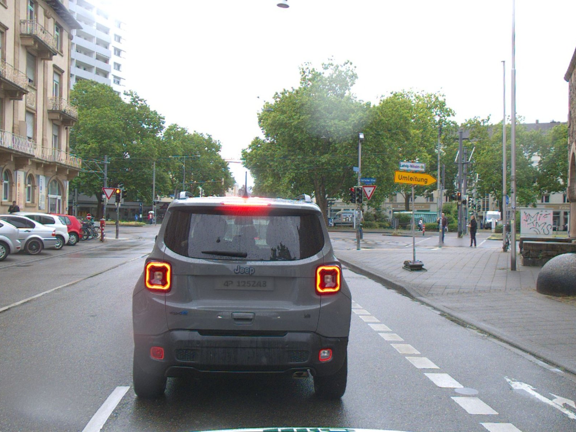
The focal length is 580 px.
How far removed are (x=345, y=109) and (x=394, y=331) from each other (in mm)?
66525

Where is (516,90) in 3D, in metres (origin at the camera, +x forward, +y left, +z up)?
(15.90, -6.22, 3.26)

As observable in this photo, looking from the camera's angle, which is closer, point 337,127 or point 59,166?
point 59,166

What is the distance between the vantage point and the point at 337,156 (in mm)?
71123

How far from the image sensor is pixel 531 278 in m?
13.6

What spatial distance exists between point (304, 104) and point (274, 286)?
69.8m

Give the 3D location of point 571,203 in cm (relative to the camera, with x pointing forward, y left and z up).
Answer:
(2243, -1084, 44)

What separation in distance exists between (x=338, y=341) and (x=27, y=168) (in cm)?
3661

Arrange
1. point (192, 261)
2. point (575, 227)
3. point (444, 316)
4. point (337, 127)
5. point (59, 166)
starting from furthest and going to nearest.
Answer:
1. point (337, 127)
2. point (59, 166)
3. point (575, 227)
4. point (444, 316)
5. point (192, 261)

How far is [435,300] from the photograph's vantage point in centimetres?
1130

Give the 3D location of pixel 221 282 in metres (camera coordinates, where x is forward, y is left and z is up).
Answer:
(4.33, 0.50, -0.47)

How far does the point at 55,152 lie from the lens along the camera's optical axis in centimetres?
3948

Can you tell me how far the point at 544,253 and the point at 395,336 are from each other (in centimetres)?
1085

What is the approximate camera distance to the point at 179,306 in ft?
14.2

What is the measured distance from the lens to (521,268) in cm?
1593

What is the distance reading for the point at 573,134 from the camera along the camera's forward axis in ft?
69.2

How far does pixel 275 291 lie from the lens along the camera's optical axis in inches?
172

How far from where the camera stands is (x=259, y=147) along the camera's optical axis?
77111 mm

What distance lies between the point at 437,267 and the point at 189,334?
1368 cm

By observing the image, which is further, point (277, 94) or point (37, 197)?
point (277, 94)

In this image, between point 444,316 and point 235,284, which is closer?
point 235,284

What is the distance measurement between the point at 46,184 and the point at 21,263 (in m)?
22.8

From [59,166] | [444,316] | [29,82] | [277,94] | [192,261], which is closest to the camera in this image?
[192,261]
